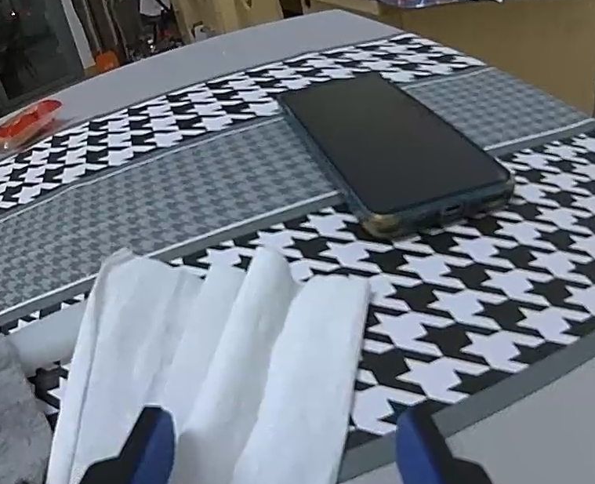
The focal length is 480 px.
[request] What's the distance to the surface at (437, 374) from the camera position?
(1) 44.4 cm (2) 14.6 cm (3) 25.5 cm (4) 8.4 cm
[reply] 2
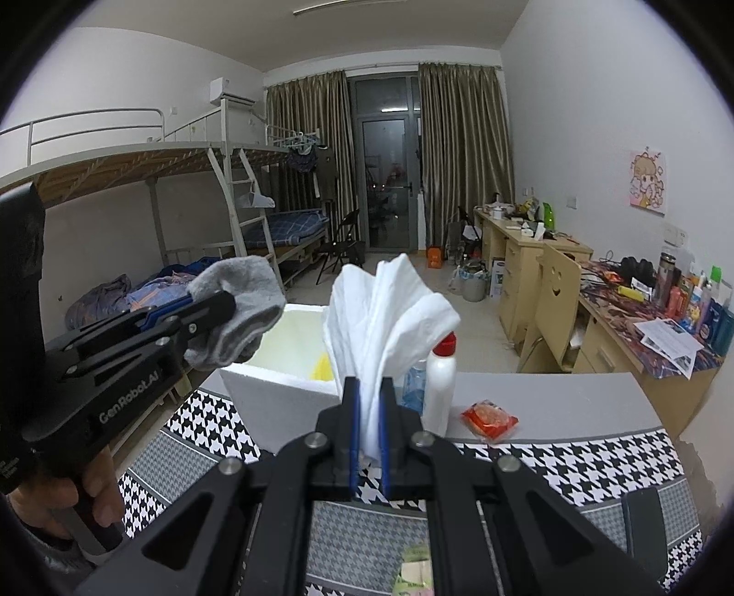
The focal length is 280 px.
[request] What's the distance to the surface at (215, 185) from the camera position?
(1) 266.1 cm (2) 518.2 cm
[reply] 1
